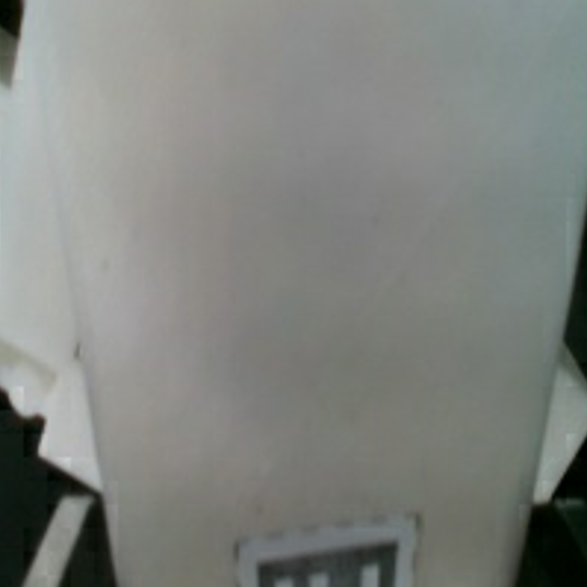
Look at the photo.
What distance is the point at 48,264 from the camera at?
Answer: 8.9cm.
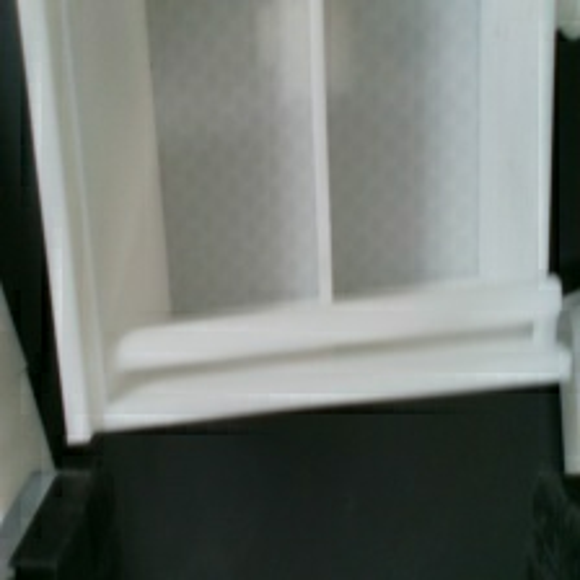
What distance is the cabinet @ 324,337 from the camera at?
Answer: 11.6cm.
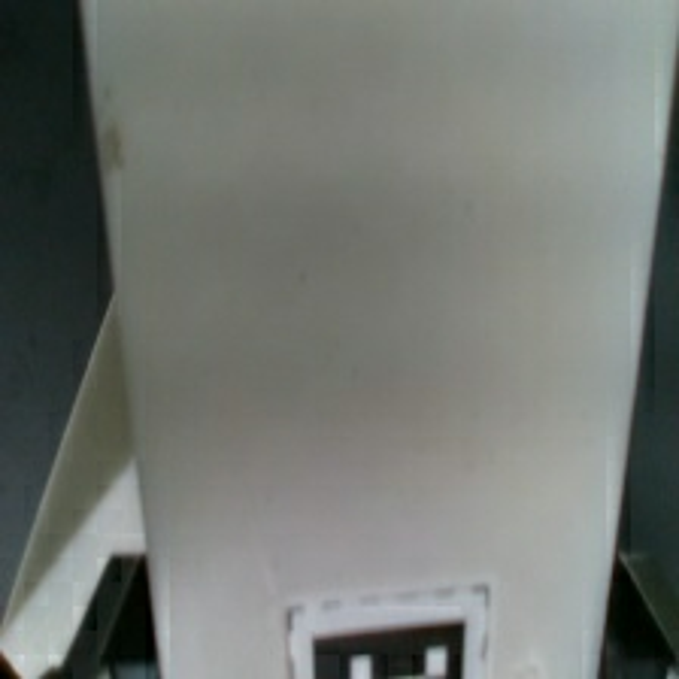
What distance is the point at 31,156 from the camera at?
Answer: 19.4cm.
